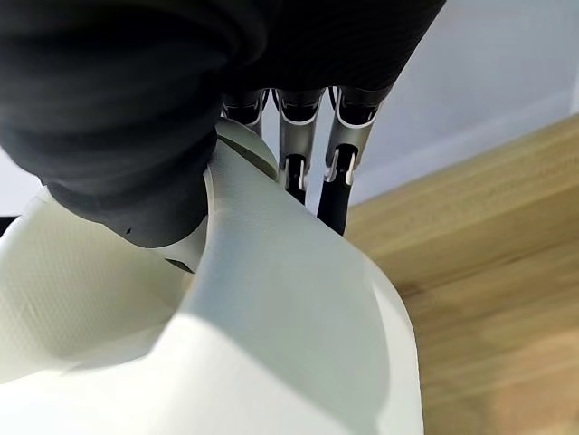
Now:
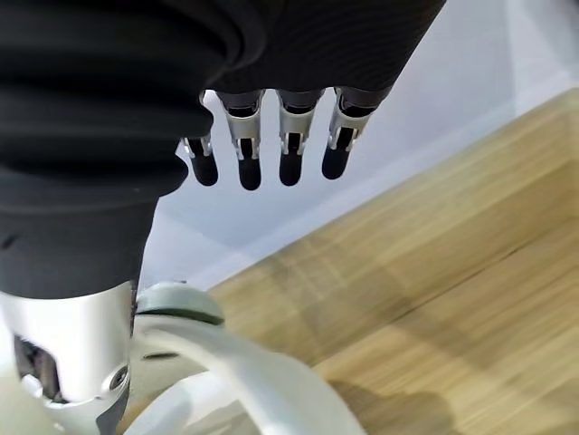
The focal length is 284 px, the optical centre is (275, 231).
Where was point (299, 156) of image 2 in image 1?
moved
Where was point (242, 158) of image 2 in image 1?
moved
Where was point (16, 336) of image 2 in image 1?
moved
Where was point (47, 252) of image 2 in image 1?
on the gripper
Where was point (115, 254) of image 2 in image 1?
on the gripper
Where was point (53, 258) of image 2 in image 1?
on the gripper
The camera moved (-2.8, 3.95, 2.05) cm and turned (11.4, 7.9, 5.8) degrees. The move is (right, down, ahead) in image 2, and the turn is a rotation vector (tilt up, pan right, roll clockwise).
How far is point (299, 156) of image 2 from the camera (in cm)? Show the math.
In image 1: it moved, so can't triangulate
Depth ≈ 16.4 cm
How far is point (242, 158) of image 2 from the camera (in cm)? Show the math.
In image 1: it moved, so can't triangulate
Depth ≈ 16.1 cm
